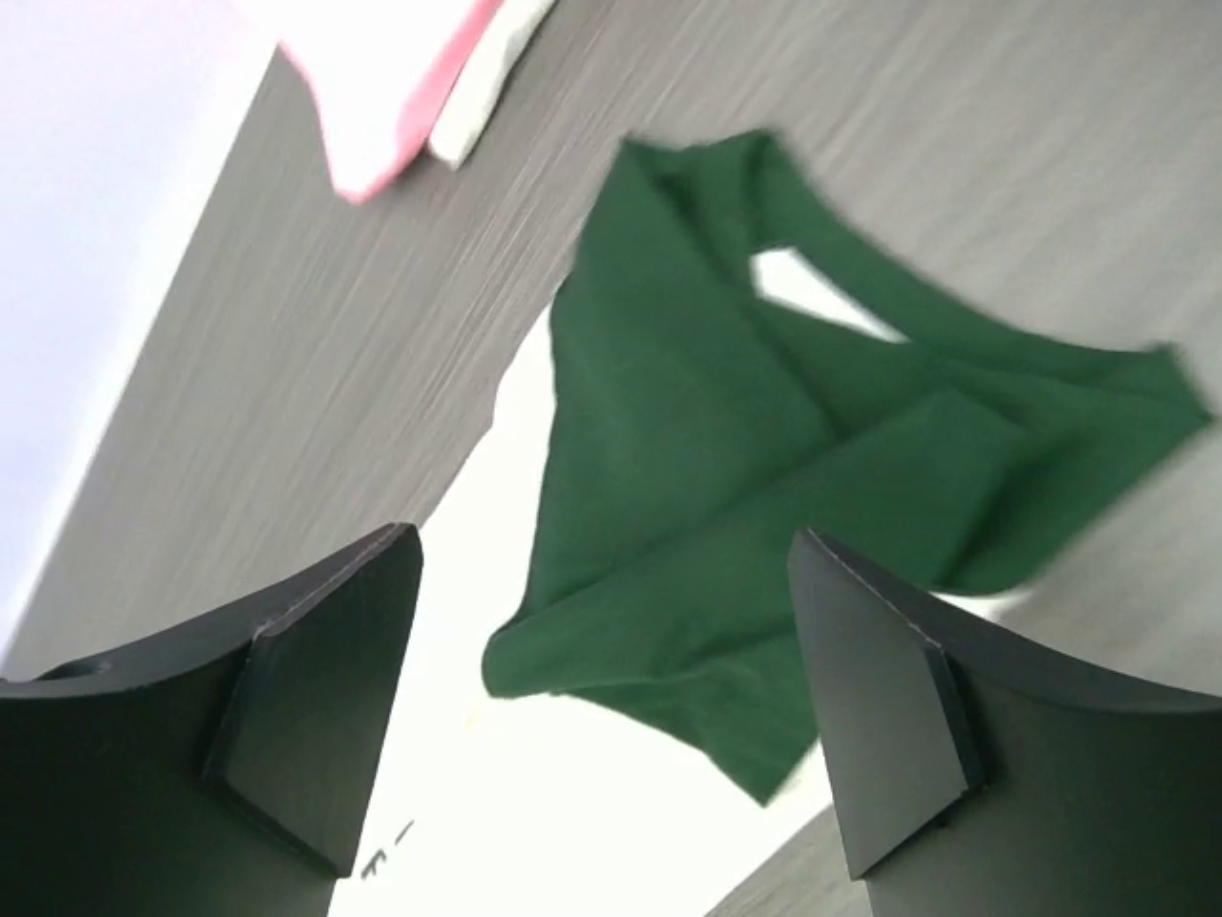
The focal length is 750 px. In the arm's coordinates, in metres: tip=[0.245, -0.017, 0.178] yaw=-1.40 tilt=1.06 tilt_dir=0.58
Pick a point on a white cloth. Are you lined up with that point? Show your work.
White cloth: pixel (472, 100)
Going straight down, the gripper lands at: (859, 526)
Error right in the picture ≈ -0.193 m
Error up in the picture ≈ 0.218 m
Picture right, in the arm's axes = (cos(yaw), sin(yaw)) = (cos(-1.40), sin(-1.40)) = (0.170, -0.985)
Picture up, in the arm's axes = (-sin(yaw), cos(yaw)) = (0.985, 0.170)
Move = error right · picture right + error up · picture up = -0.193 · (0.170, -0.985) + 0.218 · (0.985, 0.170) = (0.182, 0.227) m
Target = tip + move = (0.245, -0.017) + (0.182, 0.227) = (0.427, 0.210) m
Length of the move = √(0.182² + 0.227²) = 0.291 m
Lined up (within 0.02 m)? 0.291 ≥ 0.02, so no
